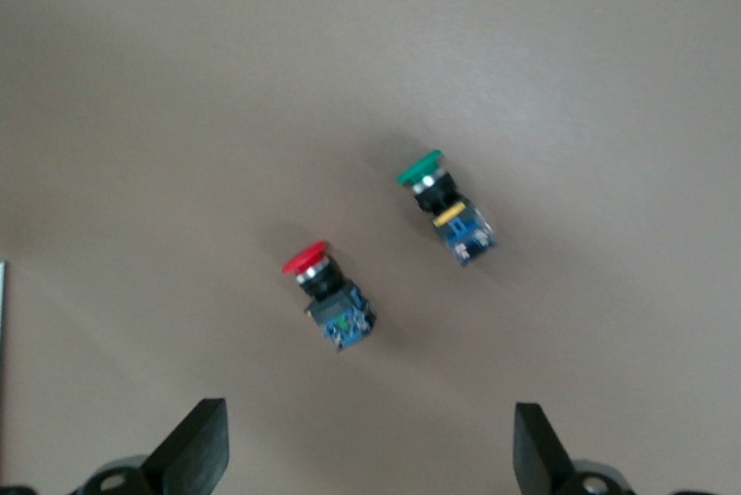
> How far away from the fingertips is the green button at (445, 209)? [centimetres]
19.0 centimeters, roughly.
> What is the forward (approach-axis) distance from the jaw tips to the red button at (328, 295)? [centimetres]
20.2 centimeters ahead.
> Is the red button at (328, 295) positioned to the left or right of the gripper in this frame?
left
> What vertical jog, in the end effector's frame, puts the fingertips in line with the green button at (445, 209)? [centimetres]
The gripper should go 5.8 centimeters up.
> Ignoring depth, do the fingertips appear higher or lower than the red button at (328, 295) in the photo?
In the photo, the fingertips appear lower than the red button at (328, 295).
